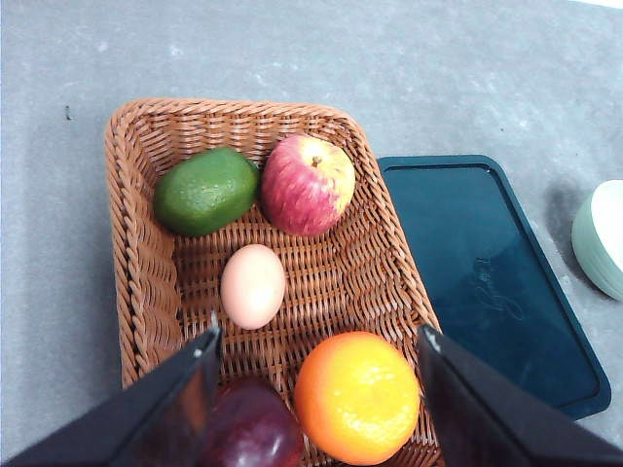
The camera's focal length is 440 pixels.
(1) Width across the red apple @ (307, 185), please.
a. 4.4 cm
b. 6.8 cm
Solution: b
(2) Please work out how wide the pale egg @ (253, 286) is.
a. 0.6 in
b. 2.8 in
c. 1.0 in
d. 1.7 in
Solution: d
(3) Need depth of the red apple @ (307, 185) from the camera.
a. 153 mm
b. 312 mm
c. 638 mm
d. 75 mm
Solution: b
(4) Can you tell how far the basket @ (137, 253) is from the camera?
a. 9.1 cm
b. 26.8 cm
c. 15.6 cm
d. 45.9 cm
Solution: b
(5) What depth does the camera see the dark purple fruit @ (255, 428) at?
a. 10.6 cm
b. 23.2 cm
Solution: b
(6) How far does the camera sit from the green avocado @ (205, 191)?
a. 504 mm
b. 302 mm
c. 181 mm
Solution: b
